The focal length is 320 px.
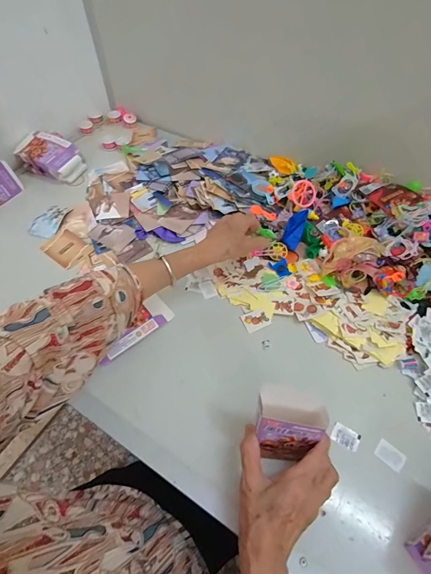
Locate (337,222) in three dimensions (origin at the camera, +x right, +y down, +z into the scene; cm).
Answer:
(22.6, -12.0, 59.5)

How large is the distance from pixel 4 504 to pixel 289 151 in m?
0.754

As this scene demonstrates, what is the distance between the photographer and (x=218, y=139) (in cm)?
70.5

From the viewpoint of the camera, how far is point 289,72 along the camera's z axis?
1.988 ft

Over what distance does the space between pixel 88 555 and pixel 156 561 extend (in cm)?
14.3

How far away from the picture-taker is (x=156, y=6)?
41.9 centimetres

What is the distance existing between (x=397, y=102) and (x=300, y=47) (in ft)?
0.801

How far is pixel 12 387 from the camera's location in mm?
260

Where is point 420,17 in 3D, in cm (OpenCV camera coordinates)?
(36.4, -48.0, 56.0)

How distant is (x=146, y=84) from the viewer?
539 mm

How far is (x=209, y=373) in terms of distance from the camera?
462 mm

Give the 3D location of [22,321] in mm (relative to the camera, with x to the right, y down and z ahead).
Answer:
(-182, 32, 299)

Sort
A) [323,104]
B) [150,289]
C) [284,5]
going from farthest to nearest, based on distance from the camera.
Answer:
[323,104]
[284,5]
[150,289]

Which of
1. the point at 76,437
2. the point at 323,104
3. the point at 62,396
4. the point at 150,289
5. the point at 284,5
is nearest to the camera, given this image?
the point at 62,396

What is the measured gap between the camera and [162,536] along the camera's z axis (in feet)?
1.266

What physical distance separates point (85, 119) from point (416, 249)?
31.73 inches

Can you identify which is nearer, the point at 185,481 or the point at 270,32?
the point at 185,481

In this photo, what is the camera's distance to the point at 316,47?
1.891 ft

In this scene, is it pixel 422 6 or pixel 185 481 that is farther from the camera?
pixel 422 6

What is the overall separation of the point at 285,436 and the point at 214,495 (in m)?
0.110

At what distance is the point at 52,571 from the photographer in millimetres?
224

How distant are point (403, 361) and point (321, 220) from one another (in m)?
0.279

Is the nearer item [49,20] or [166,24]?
[166,24]
